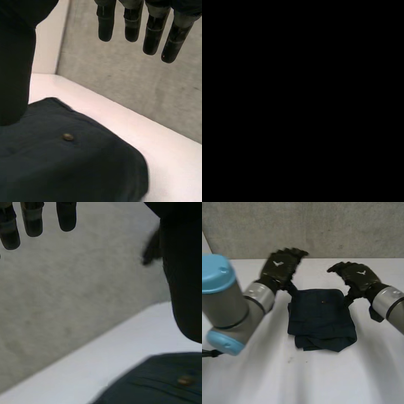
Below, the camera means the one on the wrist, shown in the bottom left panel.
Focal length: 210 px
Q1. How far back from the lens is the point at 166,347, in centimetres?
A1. The depth is 55.6 centimetres.

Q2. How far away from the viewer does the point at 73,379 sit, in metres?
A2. 0.519 metres or so.

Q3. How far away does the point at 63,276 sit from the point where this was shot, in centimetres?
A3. It's about 70.8 centimetres away.

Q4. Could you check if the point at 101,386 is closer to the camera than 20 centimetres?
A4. Nope.

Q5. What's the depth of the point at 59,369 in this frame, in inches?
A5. I'd estimate 23.8 inches.

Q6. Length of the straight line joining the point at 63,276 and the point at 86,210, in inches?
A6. Looks like 10.8 inches.

